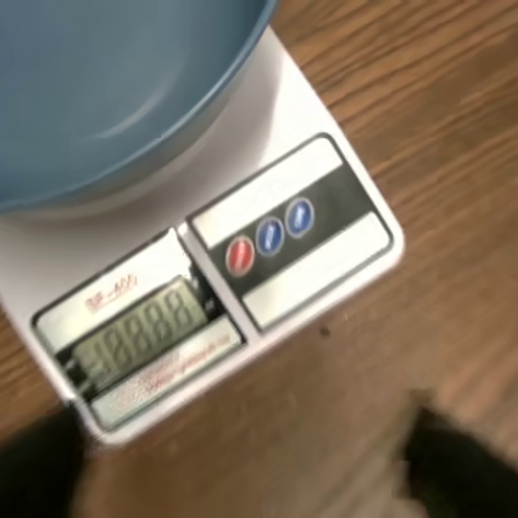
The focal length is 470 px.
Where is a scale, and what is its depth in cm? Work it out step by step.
Pixel: (153, 289)
Edge pixels: (24, 341), (347, 143)
Apparent span = √((347 - 24)² + (341 - 143)²) = 379 px
True span ≈ 15.2 cm
Depth = focal length × true span / apparent span = 470 × 15.2 / 379 = 18.8 cm
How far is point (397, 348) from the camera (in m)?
0.204
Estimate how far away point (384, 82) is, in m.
0.215
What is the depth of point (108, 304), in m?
0.185
